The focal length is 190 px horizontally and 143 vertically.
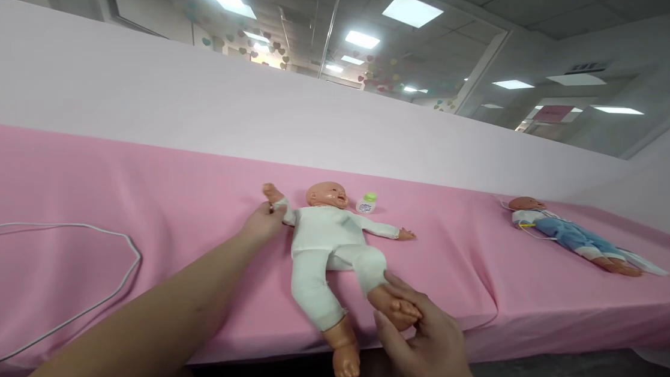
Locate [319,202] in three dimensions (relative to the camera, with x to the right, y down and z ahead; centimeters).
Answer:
(-4.3, 4.8, 52.5)

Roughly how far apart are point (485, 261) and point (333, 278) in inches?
17.31

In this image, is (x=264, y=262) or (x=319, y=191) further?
(x=319, y=191)

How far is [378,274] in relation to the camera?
11.58 inches

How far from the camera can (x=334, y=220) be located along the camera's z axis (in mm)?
470

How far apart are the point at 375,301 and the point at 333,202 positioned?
0.30m

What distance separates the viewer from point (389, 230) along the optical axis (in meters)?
0.52

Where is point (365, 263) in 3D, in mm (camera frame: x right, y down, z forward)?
(49, 156, 310)

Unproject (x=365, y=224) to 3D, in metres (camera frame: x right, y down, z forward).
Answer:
(0.080, 0.126, 0.513)

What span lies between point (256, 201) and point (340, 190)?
25.5 cm

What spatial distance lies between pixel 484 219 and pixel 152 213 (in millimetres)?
1119

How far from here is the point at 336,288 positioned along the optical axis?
0.38 m

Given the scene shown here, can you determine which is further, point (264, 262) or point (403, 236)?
point (403, 236)

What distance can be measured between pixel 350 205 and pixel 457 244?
1.148ft

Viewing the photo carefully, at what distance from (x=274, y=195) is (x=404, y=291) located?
13.30 inches

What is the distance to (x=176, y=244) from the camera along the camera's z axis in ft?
1.28

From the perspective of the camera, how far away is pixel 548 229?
829mm

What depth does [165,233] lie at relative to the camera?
1.361 feet

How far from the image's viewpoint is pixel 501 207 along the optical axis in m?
1.03

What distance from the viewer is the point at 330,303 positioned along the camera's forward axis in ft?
0.98

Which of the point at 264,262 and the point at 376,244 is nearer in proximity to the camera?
the point at 264,262
